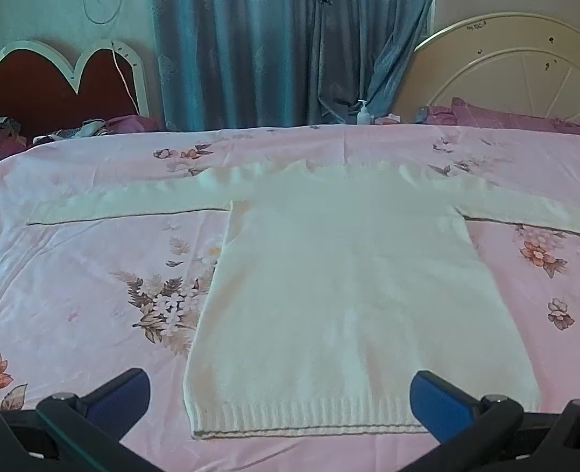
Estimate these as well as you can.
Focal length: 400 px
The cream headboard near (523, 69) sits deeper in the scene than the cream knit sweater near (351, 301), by 128.8 centimetres.
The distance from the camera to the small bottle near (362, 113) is 179.2 centimetres.
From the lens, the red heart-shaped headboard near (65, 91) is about 181.0 centimetres away.
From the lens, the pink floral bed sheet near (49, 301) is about 46.8 centimetres away.
